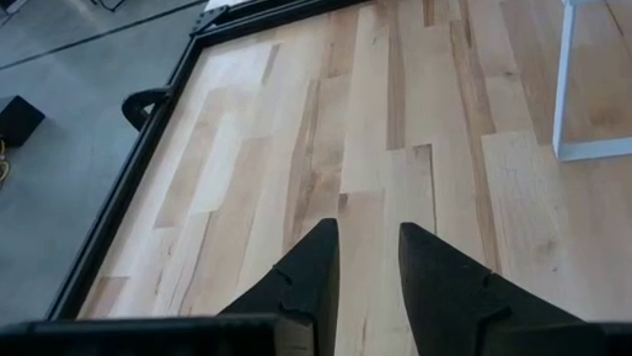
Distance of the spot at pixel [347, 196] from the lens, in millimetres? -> 370
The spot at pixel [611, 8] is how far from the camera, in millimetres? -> 374
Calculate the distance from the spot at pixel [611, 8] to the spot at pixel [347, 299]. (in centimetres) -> 38.2
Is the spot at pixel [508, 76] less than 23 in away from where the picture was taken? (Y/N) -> Y.
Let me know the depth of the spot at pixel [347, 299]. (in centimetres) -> 31.2
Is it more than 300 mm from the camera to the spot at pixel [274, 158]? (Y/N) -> Y.
